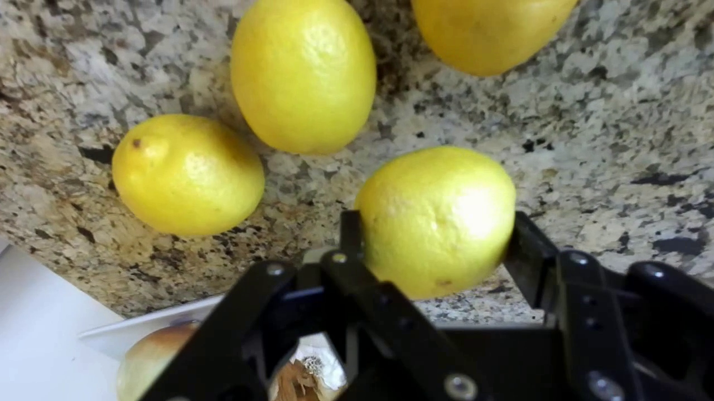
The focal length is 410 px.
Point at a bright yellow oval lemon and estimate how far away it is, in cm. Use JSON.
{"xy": [435, 204], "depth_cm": 14.1}
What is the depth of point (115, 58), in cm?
20.1
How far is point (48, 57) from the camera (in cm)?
20.2
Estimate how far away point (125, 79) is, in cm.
20.8
